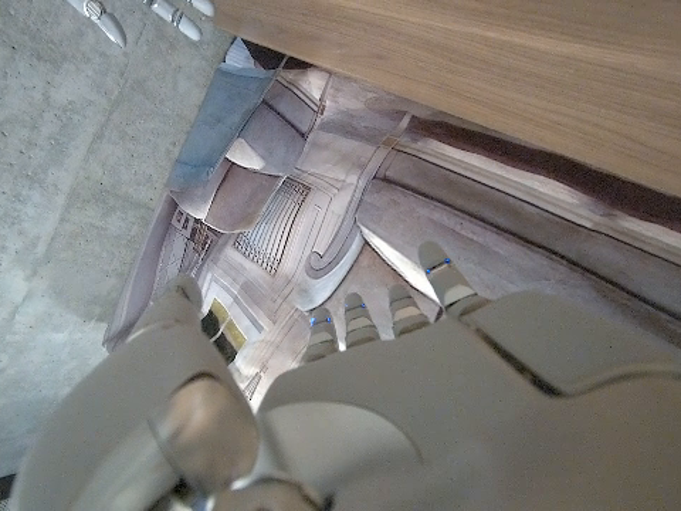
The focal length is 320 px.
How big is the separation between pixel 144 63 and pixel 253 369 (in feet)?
2.40

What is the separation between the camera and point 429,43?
0.40m

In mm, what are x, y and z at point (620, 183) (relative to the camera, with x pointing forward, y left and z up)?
(414, -323, 76)

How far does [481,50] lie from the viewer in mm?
362

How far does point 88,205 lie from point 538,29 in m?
0.97

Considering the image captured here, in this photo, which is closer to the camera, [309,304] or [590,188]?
[590,188]

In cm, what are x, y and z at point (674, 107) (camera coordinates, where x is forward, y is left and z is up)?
(29.9, -27.1, 11.2)

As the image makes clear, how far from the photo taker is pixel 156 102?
79.3 cm

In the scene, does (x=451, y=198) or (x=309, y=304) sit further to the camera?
(x=309, y=304)

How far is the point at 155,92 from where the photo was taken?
2.567 feet

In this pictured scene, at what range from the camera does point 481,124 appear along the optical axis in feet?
1.61

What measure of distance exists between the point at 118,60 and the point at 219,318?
608 mm

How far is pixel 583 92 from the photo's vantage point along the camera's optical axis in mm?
337

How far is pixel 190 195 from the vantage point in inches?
31.23

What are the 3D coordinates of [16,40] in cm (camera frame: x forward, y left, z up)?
(56.2, 64.1, 39.1)

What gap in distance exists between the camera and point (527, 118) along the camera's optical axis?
1.380ft

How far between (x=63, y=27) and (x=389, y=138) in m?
0.71

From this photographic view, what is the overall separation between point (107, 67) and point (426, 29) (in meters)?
0.73

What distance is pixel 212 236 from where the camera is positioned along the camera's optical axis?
0.76 meters

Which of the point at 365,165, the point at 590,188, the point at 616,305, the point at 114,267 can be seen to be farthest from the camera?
the point at 114,267

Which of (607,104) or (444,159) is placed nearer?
(607,104)

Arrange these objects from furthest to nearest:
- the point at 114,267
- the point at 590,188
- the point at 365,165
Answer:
the point at 114,267 > the point at 365,165 > the point at 590,188

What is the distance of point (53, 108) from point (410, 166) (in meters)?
0.78
